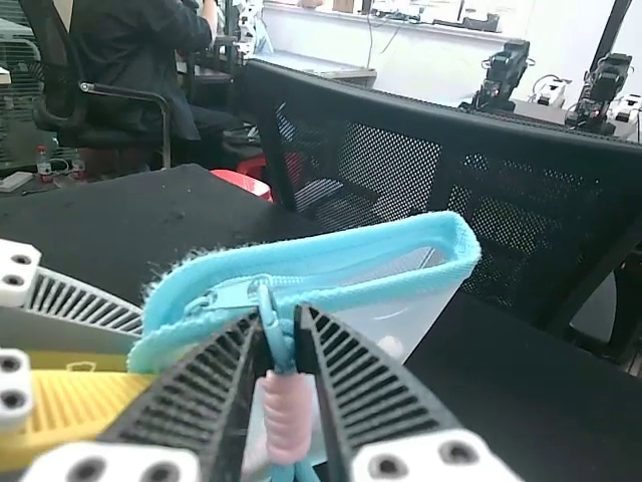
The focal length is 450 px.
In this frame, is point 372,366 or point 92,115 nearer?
point 372,366

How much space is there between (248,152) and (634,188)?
4.585 feet

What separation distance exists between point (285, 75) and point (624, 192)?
1.176ft

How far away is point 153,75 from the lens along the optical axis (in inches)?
60.23

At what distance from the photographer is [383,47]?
8.062ft

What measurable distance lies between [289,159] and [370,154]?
0.450ft

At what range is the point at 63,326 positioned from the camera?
0.147m

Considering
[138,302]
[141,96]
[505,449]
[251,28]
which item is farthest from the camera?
[251,28]

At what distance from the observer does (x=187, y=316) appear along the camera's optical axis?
148 mm

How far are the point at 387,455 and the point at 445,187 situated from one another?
1.426ft

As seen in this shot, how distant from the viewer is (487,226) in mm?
488

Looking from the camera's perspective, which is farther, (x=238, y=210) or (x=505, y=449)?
(x=238, y=210)

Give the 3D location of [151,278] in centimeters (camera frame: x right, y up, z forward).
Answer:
(-16.6, -4.4, 46.3)

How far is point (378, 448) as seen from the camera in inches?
3.11

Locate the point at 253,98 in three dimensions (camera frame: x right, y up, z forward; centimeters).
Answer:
(-8.0, 17.6, 58.8)

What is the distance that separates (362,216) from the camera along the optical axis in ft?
1.887

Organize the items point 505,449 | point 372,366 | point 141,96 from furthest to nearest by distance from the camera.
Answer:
point 141,96 → point 505,449 → point 372,366

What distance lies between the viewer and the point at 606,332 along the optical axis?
62.0 centimetres

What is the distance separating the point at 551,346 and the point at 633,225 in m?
0.134

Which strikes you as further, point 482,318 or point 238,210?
point 238,210

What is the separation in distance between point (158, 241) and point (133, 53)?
120.1 centimetres

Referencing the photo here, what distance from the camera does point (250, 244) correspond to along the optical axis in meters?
0.545

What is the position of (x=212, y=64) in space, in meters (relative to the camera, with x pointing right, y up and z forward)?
(-0.566, 0.939, 2.511)
